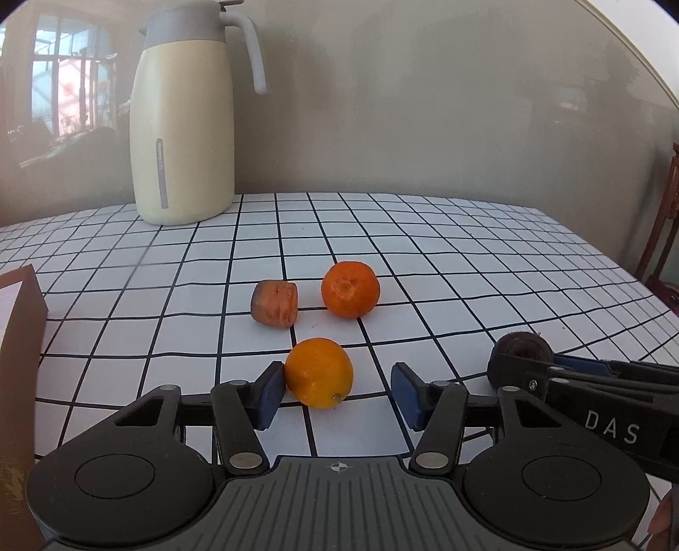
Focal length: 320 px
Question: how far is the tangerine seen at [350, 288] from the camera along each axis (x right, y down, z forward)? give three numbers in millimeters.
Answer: [7, -3, 203]

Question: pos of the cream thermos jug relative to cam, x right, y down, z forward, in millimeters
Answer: [-163, -210, 252]

